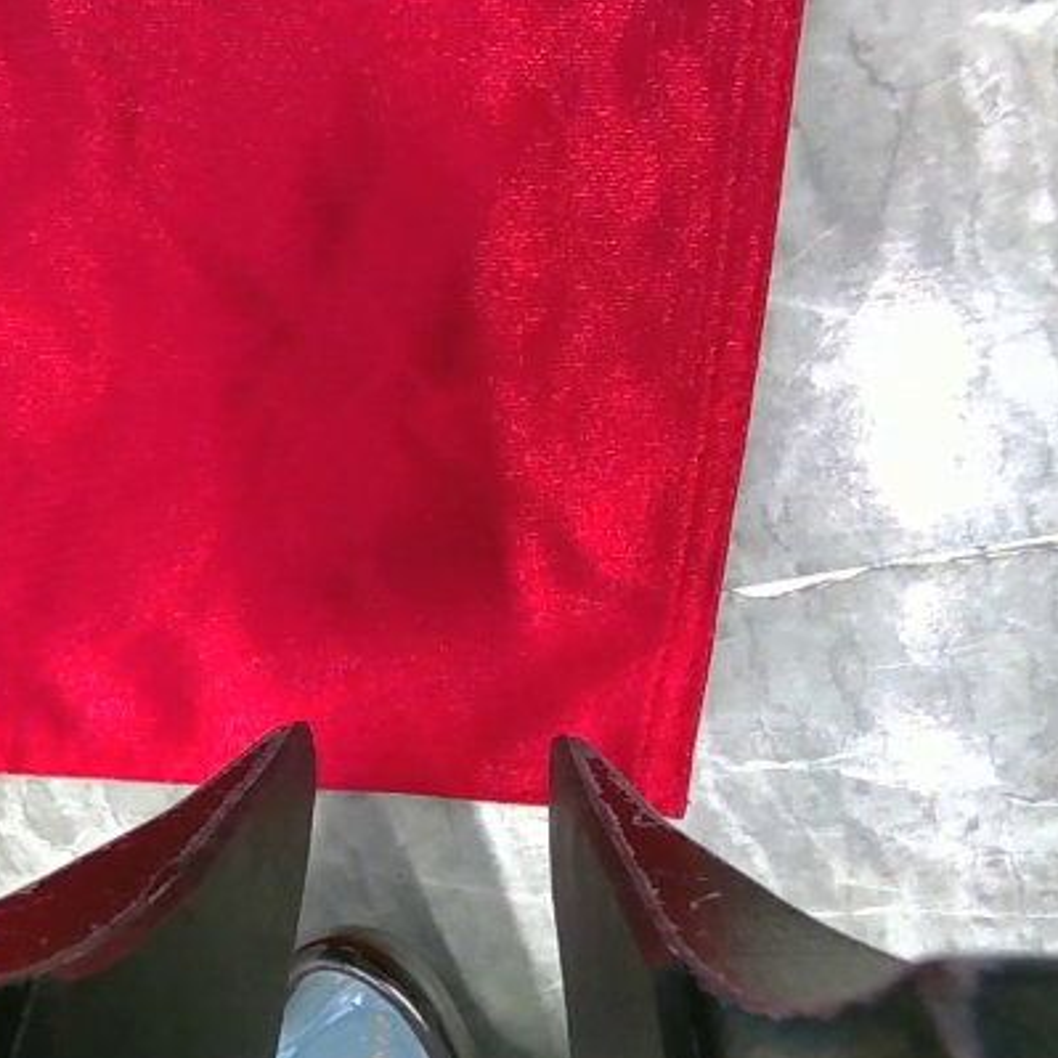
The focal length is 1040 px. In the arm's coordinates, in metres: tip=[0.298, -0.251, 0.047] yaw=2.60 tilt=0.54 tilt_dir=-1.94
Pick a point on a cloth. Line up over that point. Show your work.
Cloth: at (141, 380)
Where the gripper would land: (459, 671)
Offset right in the image ~ -0.050 m
Offset up in the image ~ 0.049 m
Image right, in the arm's axes = (cos(yaw), sin(yaw)) = (cos(2.60), sin(2.60)) = (-0.857, 0.516)
Image up, in the arm's axes = (-sin(yaw), cos(yaw)) = (-0.516, -0.857)
Move = offset right * image right + offset up * image up = -0.050 * (-0.857, 0.516) + 0.049 * (-0.516, -0.857) = (0.018, -0.068) m
New position = tip + move = (0.298, -0.251) + (0.018, -0.068) = (0.316, -0.319) m
Distance to move = sqrt(0.018**2 + (-0.068)**2) = 0.070 m
Lined up to begin with (within 0.02 m)? 0.070 >= 0.02, so no
